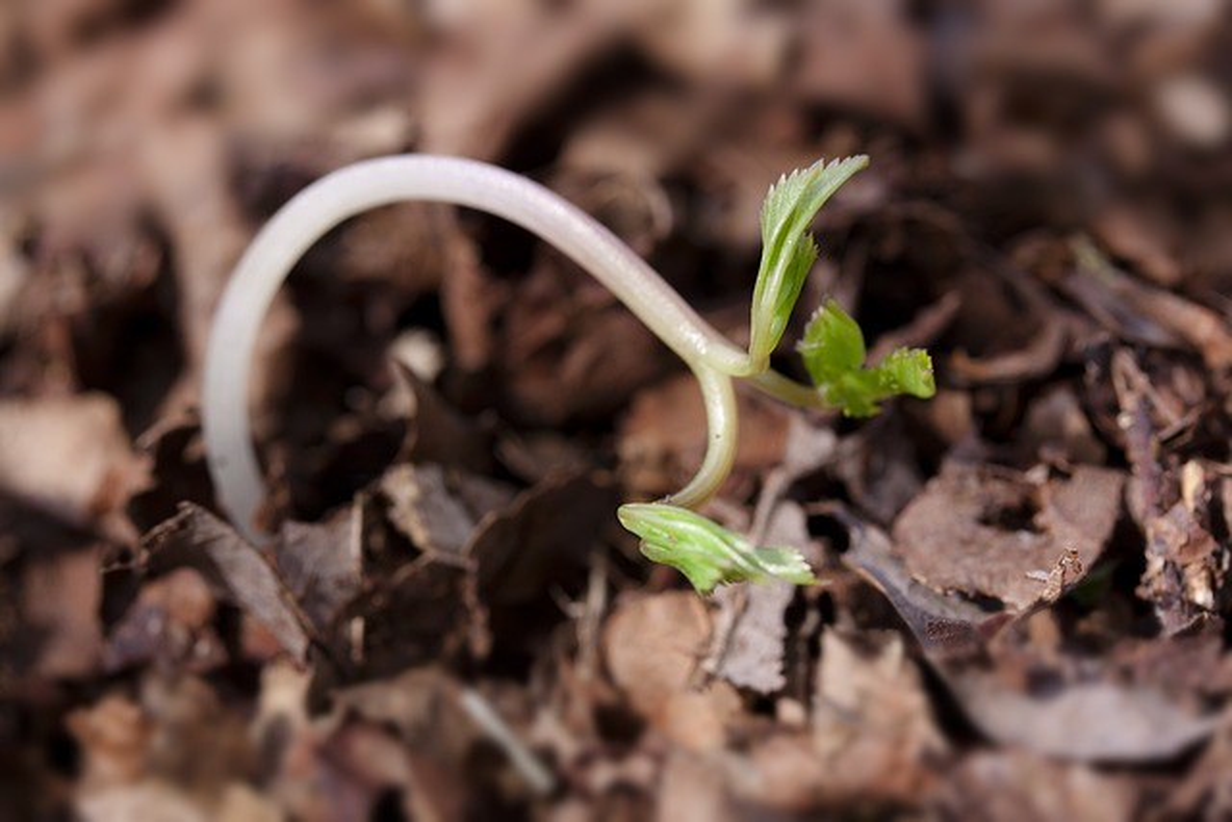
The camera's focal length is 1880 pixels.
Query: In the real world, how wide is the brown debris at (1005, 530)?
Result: It's about 11 millimeters across.
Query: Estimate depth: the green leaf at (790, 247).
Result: Maybe 132 millimeters.
